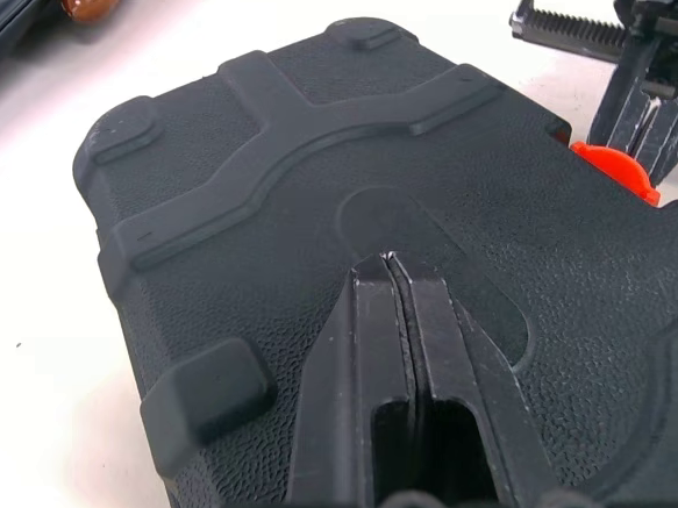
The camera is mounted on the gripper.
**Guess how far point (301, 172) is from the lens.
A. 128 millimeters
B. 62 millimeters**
A

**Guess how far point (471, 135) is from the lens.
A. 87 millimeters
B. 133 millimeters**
B

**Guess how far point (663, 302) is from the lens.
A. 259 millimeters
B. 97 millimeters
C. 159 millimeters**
B

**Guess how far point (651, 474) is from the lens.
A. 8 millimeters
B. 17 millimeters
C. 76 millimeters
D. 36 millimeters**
C

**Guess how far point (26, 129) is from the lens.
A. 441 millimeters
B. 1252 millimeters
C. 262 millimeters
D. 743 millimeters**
C

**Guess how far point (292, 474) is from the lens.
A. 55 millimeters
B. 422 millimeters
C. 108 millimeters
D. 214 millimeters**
A

